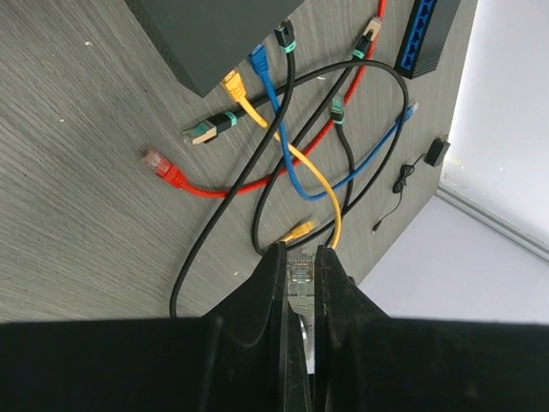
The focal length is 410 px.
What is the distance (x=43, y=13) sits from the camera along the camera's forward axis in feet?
0.659

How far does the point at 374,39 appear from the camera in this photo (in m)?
0.411

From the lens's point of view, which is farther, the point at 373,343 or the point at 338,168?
the point at 338,168

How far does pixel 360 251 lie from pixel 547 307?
1.535 ft

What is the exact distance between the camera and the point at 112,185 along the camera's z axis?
28.6 centimetres

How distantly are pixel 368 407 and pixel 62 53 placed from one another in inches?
9.38

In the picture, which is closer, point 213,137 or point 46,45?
point 46,45

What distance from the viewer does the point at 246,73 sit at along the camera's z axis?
31.6 centimetres

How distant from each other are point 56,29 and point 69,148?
0.226 feet

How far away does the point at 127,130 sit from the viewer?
270 mm

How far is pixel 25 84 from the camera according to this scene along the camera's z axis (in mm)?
213

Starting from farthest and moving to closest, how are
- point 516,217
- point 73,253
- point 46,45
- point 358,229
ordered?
point 516,217, point 358,229, point 73,253, point 46,45

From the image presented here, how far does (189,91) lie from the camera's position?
28.8cm

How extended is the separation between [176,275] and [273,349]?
1.104 feet

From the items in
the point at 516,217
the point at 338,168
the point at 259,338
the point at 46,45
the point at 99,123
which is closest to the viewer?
the point at 259,338

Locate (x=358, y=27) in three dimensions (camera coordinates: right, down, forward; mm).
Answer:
(82, -174, 389)

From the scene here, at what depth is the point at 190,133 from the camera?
306mm

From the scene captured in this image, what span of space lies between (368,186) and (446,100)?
0.247 metres

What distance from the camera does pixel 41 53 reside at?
8.28 inches

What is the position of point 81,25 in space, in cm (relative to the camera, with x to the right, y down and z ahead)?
(-9.9, -9.3, 21.6)

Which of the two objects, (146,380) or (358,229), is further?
(358,229)

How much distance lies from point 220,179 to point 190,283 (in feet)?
0.409

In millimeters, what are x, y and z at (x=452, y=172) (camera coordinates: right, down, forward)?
(437, -82, 959)
